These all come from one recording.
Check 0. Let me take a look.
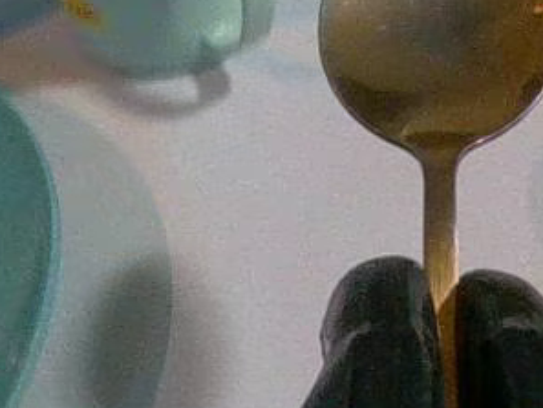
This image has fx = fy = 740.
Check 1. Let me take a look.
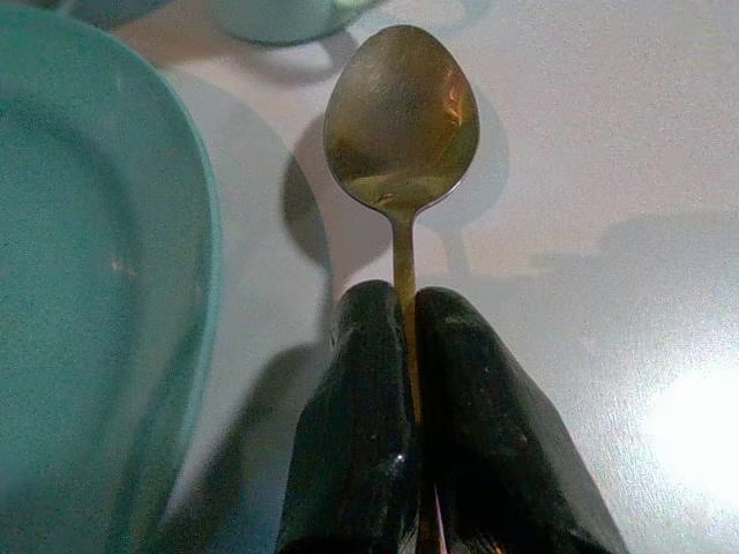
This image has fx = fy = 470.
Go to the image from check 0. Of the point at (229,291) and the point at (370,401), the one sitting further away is the point at (229,291).
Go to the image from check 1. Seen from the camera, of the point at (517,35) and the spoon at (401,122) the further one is the point at (517,35).
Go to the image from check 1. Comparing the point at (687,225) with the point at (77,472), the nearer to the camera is the point at (77,472).
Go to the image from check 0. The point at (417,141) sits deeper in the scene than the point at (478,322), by 4.0 cm.
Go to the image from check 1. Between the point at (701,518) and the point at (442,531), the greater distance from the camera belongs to the point at (701,518).
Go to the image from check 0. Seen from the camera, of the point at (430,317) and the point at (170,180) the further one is the point at (170,180).
